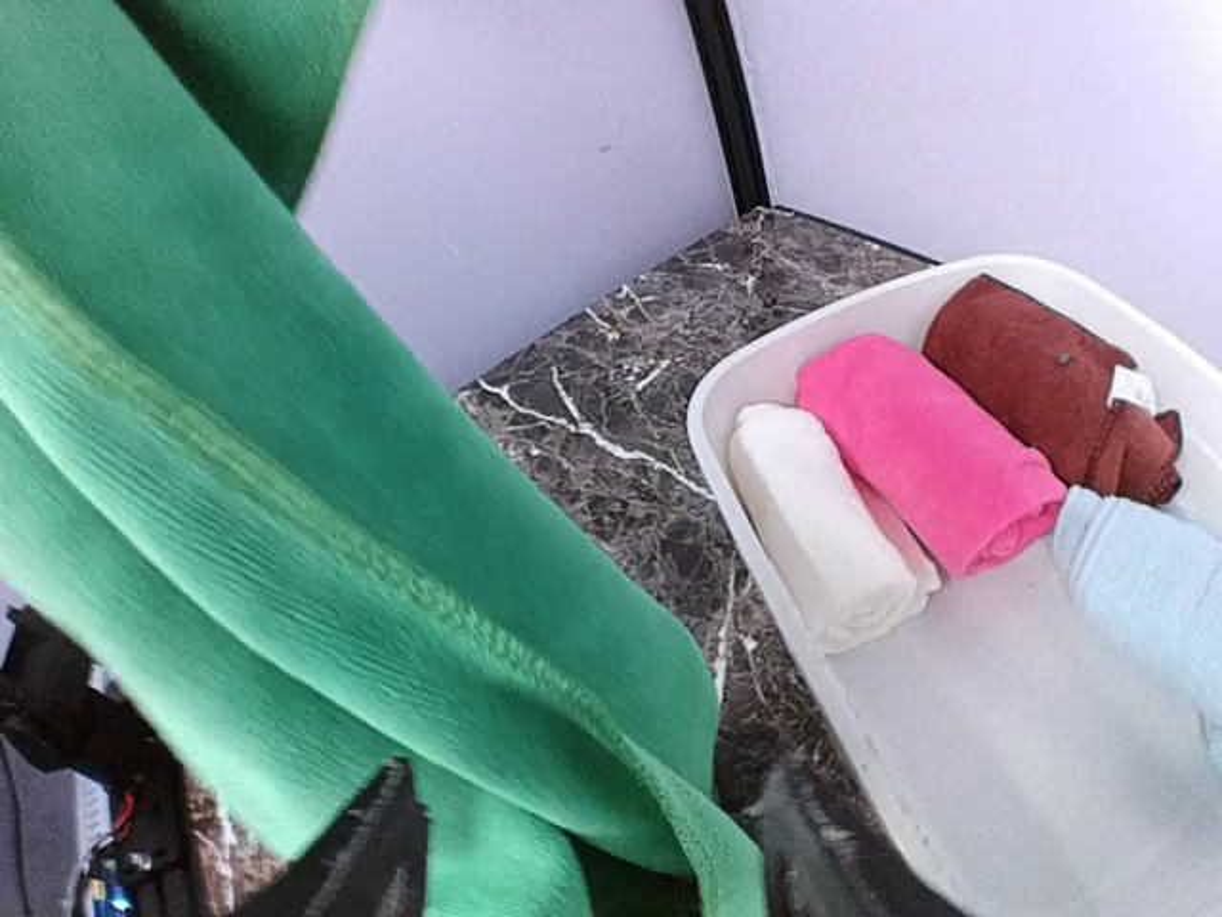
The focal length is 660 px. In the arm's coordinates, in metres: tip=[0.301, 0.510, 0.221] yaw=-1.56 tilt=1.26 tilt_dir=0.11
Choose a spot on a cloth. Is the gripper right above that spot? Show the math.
Cloth: at (854, 591)
Spot straight below the gripper: (733, 912)
Error right in the picture: about 0.071 m
Error up in the picture: about 0.117 m
Picture right, in the arm's axes = (cos(yaw), sin(yaw)) = (cos(-1.56), sin(-1.56)) = (0.011, -1.000)
Picture up, in the arm's axes = (-sin(yaw), cos(yaw)) = (1.000, 0.011)
Move = error right * picture right + error up * picture up = 0.071 * (0.011, -1.000) + 0.117 * (1.000, 0.011) = (0.118, -0.070) m
Target = tip + move = (0.301, 0.510) + (0.118, -0.070) = (0.419, 0.440) m
Distance to move = sqrt(0.118^2 + (-0.070)^2) = 0.137 m
Lined up (within 0.02 m)? 0.137 >= 0.02, so no
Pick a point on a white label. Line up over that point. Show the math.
White label: at (1131, 386)
Spot straight below the gripper: (733, 912)
Error right in the picture: about 0.248 m
Error up in the picture: about 0.178 m
Picture right, in the arm's axes = (cos(yaw), sin(yaw)) = (cos(-1.56), sin(-1.56)) = (0.011, -1.000)
Picture up, in the arm's axes = (-sin(yaw), cos(yaw)) = (1.000, 0.011)
Move = error right * picture right + error up * picture up = 0.248 * (0.011, -1.000) + 0.178 * (1.000, 0.011) = (0.181, -0.246) m
Target = tip + move = (0.301, 0.510) + (0.181, -0.246) = (0.482, 0.264) m
Distance to move = sqrt(0.181^2 + (-0.246)^2) = 0.305 m
Lined up already (within 0.02 m)? 0.305 >= 0.02, so no
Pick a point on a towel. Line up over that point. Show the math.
Towel: at (978, 495)
Spot straight below the gripper: (733, 912)
Error right in the picture: about 0.140 m
Error up in the picture: about 0.146 m
Picture right, in the arm's axes = (cos(yaw), sin(yaw)) = (cos(-1.56), sin(-1.56)) = (0.011, -1.000)
Picture up, in the arm's axes = (-sin(yaw), cos(yaw)) = (1.000, 0.011)
Move = error right * picture right + error up * picture up = 0.140 * (0.011, -1.000) + 0.146 * (1.000, 0.011) = (0.148, -0.138) m
Target = tip + move = (0.301, 0.510) + (0.148, -0.138) = (0.449, 0.372) m
Distance to move = sqrt(0.148^2 + (-0.138)^2) = 0.202 m
Lined up already (within 0.02 m)? 0.202 >= 0.02, so no
